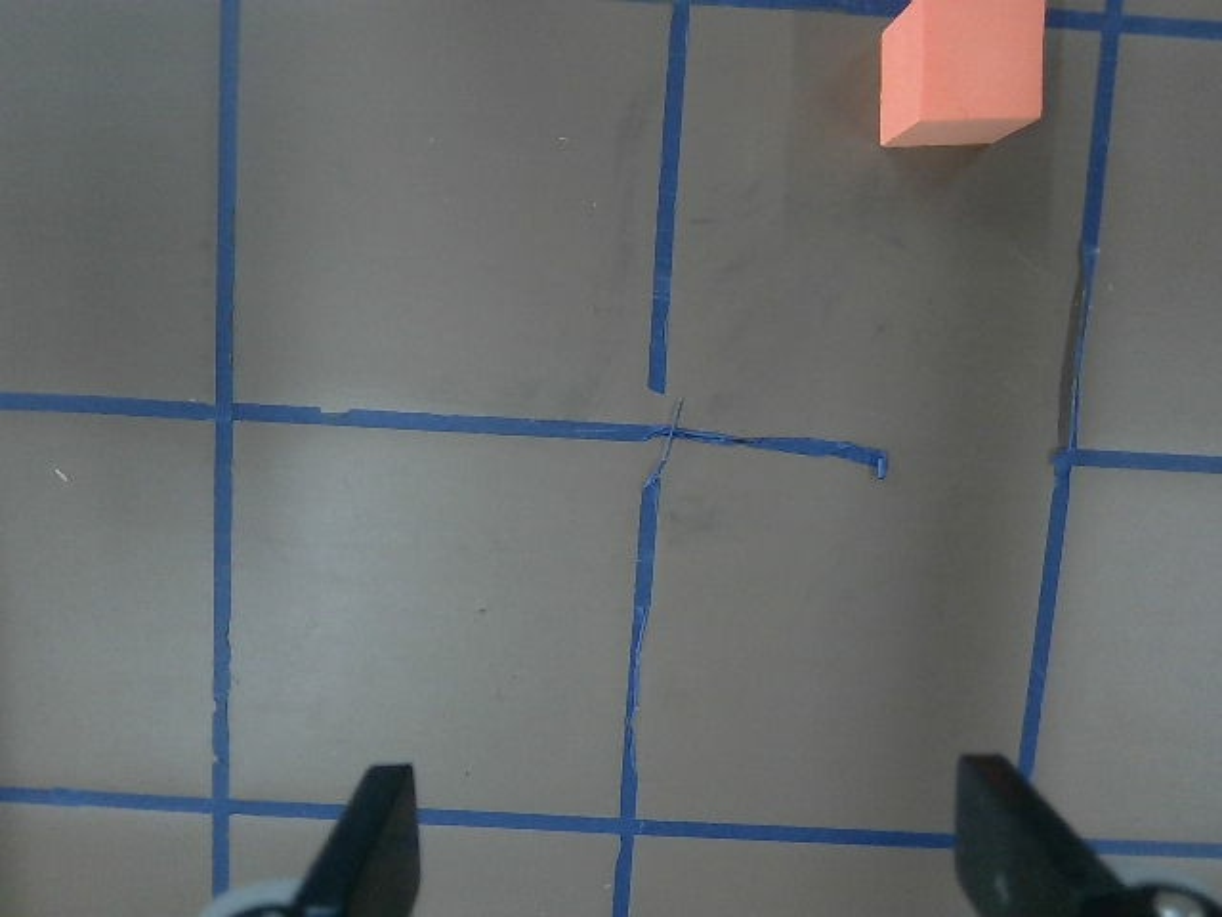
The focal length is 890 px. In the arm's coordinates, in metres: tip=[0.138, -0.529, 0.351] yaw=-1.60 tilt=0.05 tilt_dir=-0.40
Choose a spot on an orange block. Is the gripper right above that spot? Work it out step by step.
Orange block: pixel (965, 73)
Where the gripper would land: (630, 526)
Offset right in the picture ≈ 0.163 m
Offset up in the picture ≈ 0.226 m
Picture right, in the arm's axes = (cos(yaw), sin(yaw)) = (cos(-1.60), sin(-1.60)) = (-0.029, -1.000)
Picture up, in the arm's axes = (-sin(yaw), cos(yaw)) = (1.000, -0.029)
Move = offset right × picture right + offset up × picture up = 0.163 × (-0.029, -1.000) + 0.226 × (1.000, -0.029) = (0.221, -0.170) m
Goal = tip + move = (0.138, -0.529) + (0.221, -0.170) = (0.359, -0.699) m
Length of the move = √(0.221² + (-0.170)²) = 0.279 m
Lined up (within 0.02 m)? 0.279 ≥ 0.02, so no
